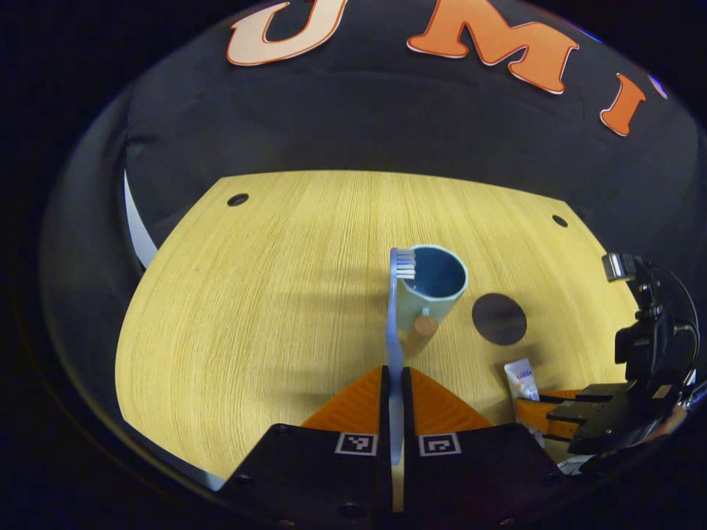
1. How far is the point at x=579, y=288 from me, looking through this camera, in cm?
31.1 centimeters
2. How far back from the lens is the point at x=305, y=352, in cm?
26.2 centimeters
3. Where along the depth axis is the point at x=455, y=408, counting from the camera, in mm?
80 millimeters
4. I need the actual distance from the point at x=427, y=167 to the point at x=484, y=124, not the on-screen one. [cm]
22.3 centimeters
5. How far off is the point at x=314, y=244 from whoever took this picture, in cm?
39.2 centimeters
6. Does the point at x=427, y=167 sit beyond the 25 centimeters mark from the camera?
yes
